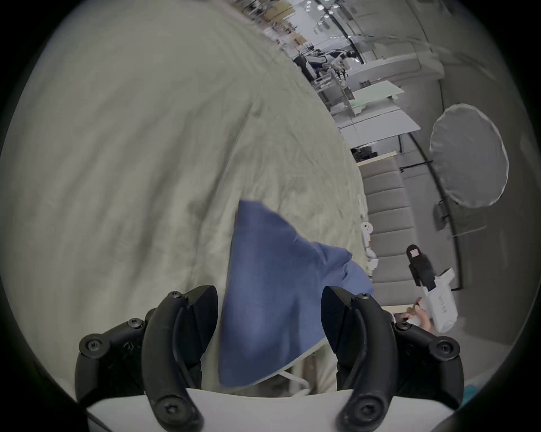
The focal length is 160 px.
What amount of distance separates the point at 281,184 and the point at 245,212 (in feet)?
0.275

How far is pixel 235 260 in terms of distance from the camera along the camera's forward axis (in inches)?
5.24

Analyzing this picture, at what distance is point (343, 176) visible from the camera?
0.582m

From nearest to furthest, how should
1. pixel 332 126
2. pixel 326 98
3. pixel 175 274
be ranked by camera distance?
1. pixel 175 274
2. pixel 332 126
3. pixel 326 98

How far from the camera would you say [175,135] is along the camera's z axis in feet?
0.344

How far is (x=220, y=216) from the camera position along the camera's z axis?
135 mm

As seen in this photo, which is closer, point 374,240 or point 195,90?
point 195,90

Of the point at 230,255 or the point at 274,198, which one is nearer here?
the point at 230,255

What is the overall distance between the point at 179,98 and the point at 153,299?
169 millimetres

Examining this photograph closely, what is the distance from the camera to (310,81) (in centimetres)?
281.1

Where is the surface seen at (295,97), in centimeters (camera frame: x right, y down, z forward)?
(7.0, -34.0, 37.2)

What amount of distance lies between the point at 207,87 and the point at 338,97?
18.369 feet

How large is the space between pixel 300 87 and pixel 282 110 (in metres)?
0.340

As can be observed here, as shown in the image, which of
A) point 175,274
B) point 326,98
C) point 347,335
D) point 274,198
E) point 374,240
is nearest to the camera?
point 347,335

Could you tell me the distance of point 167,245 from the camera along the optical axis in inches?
3.71

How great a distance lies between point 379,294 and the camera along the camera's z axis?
2.438ft

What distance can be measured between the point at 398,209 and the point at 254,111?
1.124m

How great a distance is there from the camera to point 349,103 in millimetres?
2794

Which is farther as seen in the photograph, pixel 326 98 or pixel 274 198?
pixel 326 98

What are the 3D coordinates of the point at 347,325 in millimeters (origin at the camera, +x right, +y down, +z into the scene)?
(42, 60, 69)

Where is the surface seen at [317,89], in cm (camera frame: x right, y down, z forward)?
(123.8, -342.7, 328.9)

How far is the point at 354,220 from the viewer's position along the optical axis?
2.007ft

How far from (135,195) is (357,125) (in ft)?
12.503
